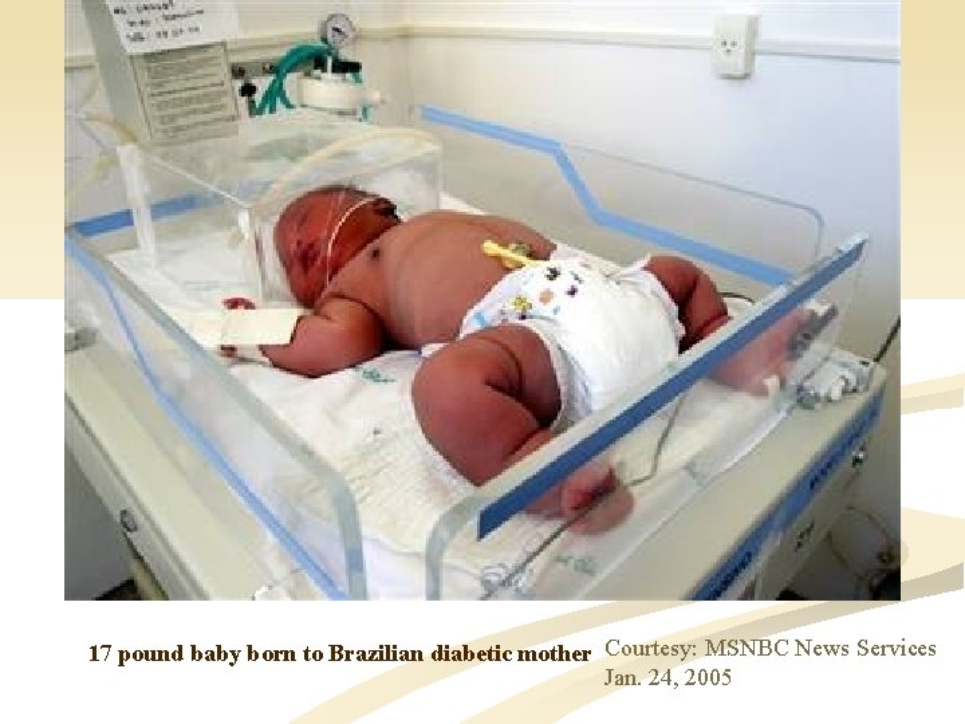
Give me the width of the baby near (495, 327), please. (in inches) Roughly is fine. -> 8 inches
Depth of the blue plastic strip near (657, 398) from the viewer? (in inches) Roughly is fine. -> 31 inches
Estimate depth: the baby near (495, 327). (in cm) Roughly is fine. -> 92 centimeters
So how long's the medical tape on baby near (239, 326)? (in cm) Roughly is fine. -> 10 centimeters
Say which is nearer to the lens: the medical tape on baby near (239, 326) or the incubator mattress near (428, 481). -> the incubator mattress
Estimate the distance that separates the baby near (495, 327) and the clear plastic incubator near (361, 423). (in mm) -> 129 millimeters
